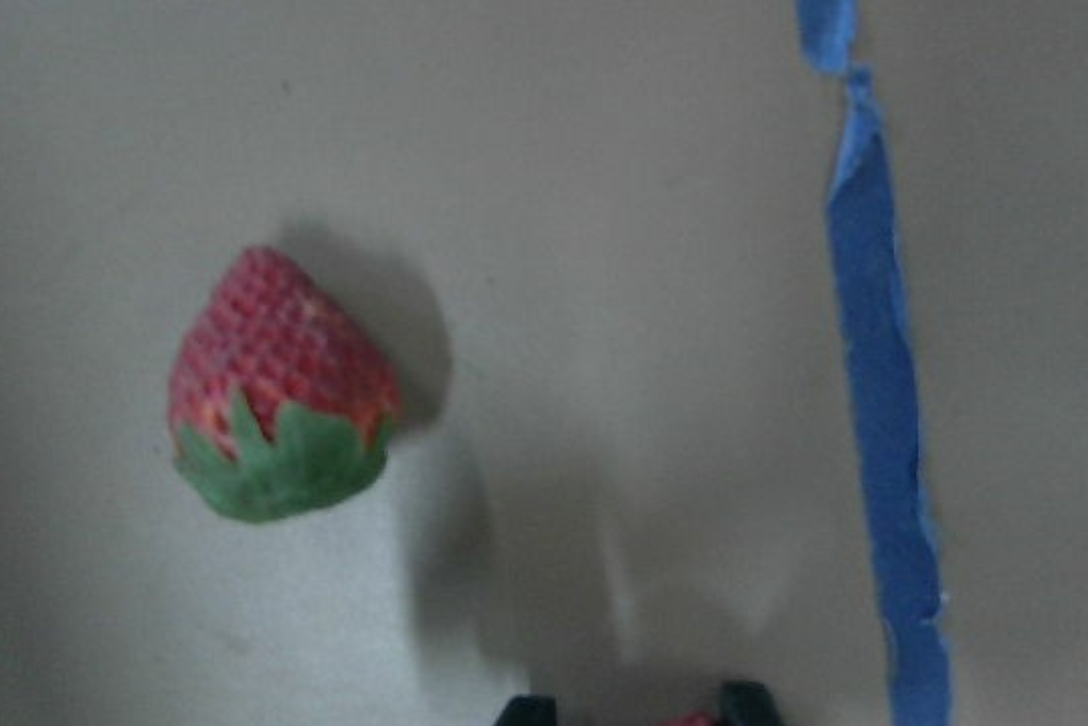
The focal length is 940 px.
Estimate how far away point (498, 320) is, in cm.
14.2
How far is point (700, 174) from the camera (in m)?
0.136
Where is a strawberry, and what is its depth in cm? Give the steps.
Pixel: (282, 393)
Opposite edges: (194, 325), (358, 490)
Size in the image = sqrt((358 - 194)**2 + (490 - 325)**2) = 233 px
True size ~ 3.2 cm
Depth = focal length * true size / size in the image = 940 * 3.2 / 233 = 12.9 cm
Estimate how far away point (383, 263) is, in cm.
14.2
